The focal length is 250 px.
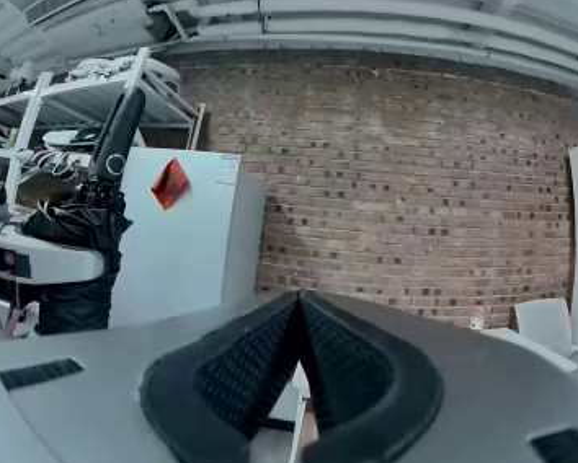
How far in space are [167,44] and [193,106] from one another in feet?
2.02

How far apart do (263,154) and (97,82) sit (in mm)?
1033

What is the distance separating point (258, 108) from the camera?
1492mm

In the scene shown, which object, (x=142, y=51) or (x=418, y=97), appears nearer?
(x=142, y=51)

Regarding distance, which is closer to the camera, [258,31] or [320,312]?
[320,312]

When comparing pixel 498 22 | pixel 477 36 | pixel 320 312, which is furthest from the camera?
pixel 477 36

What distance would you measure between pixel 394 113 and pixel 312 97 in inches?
21.54

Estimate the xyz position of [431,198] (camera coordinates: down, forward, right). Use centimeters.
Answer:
(-16.9, 133.2, 84.8)

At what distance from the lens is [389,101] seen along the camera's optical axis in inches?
53.44

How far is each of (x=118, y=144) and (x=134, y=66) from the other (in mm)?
1099

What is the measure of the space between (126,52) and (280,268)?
2.17 metres

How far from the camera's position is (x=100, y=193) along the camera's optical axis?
19.9 cm

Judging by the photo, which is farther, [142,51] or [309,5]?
[309,5]

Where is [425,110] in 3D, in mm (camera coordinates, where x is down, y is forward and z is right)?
(-749, 1321, 889)

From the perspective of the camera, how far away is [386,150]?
4.491ft

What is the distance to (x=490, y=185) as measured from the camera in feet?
4.15

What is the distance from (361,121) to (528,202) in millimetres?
1255

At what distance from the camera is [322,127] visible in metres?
1.43

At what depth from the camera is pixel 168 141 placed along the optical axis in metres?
1.52

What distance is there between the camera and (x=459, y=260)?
1.31 m

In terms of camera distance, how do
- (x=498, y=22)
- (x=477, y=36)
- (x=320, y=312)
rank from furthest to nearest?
(x=477, y=36)
(x=498, y=22)
(x=320, y=312)

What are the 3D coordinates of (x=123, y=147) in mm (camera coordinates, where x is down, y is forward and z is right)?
(-77, 215, -170)

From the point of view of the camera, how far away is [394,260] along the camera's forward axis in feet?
4.51
